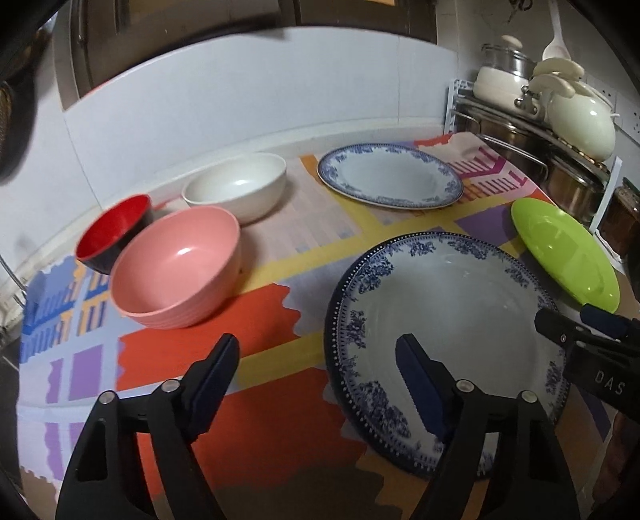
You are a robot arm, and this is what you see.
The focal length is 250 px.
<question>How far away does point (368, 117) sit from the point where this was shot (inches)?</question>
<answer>15.3 inches</answer>
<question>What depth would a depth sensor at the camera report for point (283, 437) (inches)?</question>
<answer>5.0 inches</answer>
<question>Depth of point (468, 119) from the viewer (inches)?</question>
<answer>14.3 inches</answer>
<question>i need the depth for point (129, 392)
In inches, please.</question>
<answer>5.6 inches</answer>
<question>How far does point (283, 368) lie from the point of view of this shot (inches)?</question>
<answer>6.3 inches</answer>
